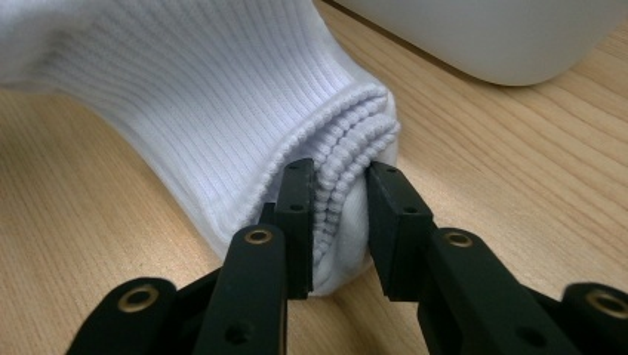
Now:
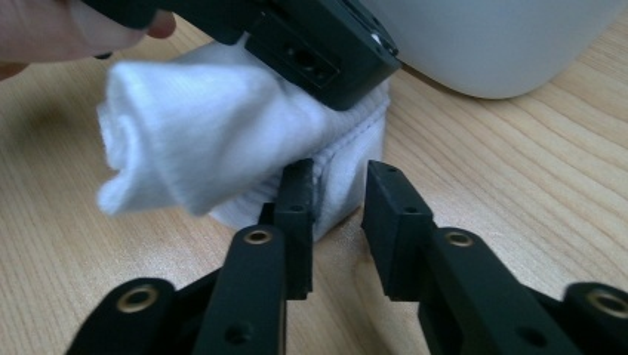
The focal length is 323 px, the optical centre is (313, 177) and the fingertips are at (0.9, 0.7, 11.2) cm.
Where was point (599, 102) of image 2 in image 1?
[618, 88]
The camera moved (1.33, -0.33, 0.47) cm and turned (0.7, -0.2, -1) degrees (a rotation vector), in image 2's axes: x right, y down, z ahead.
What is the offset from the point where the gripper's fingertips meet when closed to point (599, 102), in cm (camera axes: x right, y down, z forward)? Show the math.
Same point in image 1: (618, 88)
Lens distortion: small
Corrected for the turn = (618, 88) rotated by (-0.7, 0.2, 1) degrees = (621, 97)
Disparity in x = 621 − 599 = 22 px
Pixels from centre = 621 − 313 = 308 px
Depth = (focal length × move right − pixels from centre × move ahead) ÷ disparity = (323 × 1.33 − 308 × 0.47) ÷ 22 = (429.59 − 144.76) ÷ 22 = 284.83 ÷ 22 = 12.9 cm
Right of the camera = (x − centre x) × depth ÷ focal length = (599 − 313) × 12.9 ÷ 323 = 11.4 cm
Down from the camera = (y − centre y) × depth ÷ focal length = (102 − 177) × 12.9 ÷ 323 = -3.0 cm
From the fingertips = (right, down, depth) − fingertips = (11.4, -3.0, 12.9) − (0.9, 0.7, 11.2) = (10.5, -3.7, 1.7) cm
Between the fingers? no
